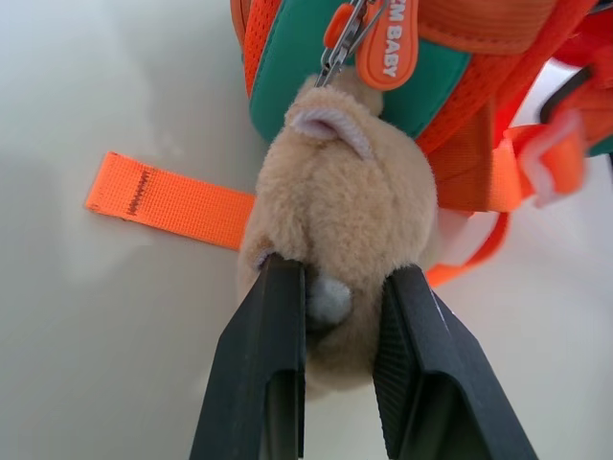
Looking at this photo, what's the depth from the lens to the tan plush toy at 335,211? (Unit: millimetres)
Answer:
76
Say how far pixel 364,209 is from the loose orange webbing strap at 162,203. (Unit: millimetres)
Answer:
89
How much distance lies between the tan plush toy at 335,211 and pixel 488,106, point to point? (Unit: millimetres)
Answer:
63
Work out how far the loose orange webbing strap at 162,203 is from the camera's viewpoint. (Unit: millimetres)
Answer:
138
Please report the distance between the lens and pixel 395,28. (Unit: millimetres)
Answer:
82
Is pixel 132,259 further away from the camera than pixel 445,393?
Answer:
Yes
